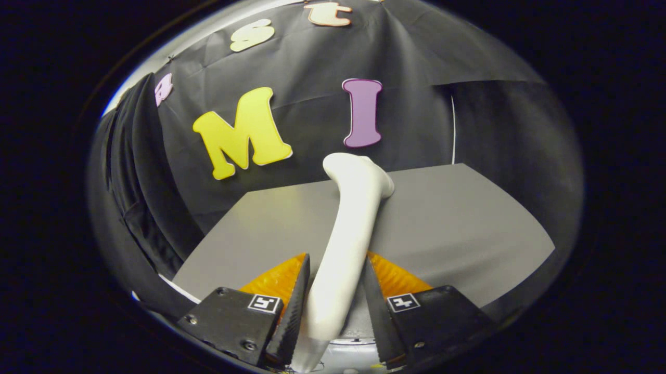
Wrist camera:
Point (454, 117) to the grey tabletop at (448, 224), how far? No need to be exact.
about 51 cm

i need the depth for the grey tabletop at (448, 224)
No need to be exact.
about 15 cm

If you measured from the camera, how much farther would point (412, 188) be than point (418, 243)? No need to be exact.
about 10 cm

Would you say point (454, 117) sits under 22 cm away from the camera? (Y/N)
N

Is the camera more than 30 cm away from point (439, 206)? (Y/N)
N

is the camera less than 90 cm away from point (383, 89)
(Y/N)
Y

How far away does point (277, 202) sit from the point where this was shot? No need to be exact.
about 28 cm

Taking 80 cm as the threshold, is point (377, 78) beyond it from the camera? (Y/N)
N

